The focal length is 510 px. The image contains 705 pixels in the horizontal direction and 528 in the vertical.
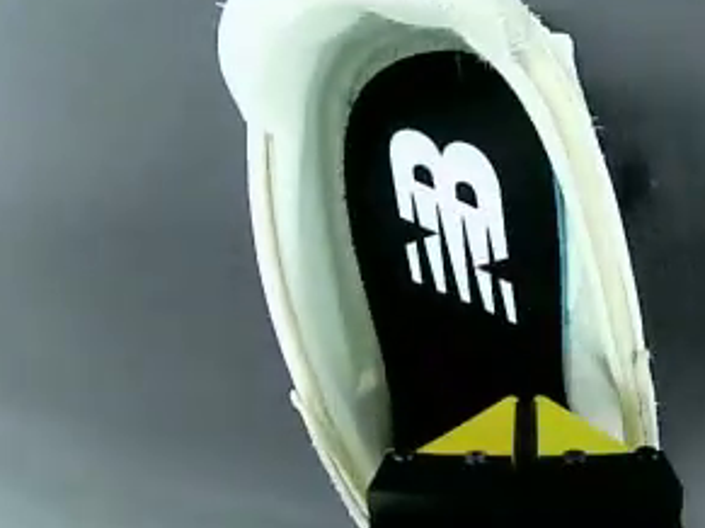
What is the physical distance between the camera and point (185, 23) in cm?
18.8

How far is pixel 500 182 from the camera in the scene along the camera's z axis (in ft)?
0.38

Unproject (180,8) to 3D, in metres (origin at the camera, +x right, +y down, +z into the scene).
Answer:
(-0.080, -0.100, 0.188)

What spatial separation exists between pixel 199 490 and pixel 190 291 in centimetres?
11.7

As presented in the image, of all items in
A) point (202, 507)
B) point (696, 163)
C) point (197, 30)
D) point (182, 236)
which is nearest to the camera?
point (696, 163)

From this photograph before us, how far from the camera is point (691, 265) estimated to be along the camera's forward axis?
0.517 ft

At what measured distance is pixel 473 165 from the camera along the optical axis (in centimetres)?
11.7

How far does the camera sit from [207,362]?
0.23 m

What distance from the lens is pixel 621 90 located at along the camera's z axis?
149mm

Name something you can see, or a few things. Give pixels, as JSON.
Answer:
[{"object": "insole", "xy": [451, 272]}]

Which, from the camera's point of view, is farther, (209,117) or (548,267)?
(209,117)

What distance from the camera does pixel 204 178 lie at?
202 mm

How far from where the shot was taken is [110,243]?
0.742 ft

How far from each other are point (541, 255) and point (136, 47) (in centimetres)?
18.9

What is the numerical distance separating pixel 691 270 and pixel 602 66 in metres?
0.08

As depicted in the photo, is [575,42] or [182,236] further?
[182,236]

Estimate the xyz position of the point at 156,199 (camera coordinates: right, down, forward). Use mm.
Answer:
(-88, -25, 212)

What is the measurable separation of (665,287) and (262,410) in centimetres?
17.8
